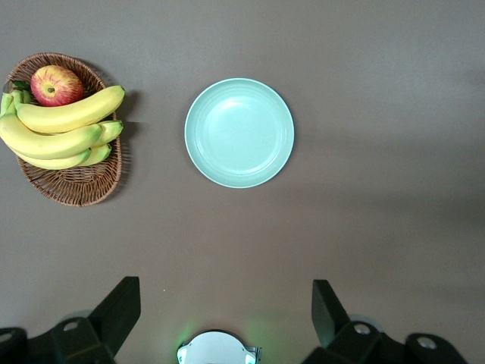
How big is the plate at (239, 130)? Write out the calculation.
Physical size ≈ 19.7 cm
Edges: (239, 78), (239, 187)
Size in pixels = 187 - 78 = 109 px
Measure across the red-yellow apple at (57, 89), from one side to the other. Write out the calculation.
Physical size ≈ 6.4 cm
Edges: (57, 65), (57, 105)
Size in pixels = 105 - 65 = 40 px
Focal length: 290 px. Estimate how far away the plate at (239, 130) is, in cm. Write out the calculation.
Distance from the camera = focal length × physical size / size in pixels = 290 × 19.7 / 109 = 52.4 cm
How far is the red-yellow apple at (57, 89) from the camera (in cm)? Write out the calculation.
Distance from the camera = focal length × physical size / size in pixels = 290 × 6.4 / 40 = 46.4 cm
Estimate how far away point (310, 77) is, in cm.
52.1
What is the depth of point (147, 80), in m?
0.533
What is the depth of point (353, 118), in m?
0.540
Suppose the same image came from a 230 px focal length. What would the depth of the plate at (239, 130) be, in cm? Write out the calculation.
Distance from the camera = focal length × physical size / size in pixels = 230 × 19.7 / 109 = 41.6 cm
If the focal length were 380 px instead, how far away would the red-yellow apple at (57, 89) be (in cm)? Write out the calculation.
Distance from the camera = focal length × physical size / size in pixels = 380 × 6.4 / 40 = 60.8 cm
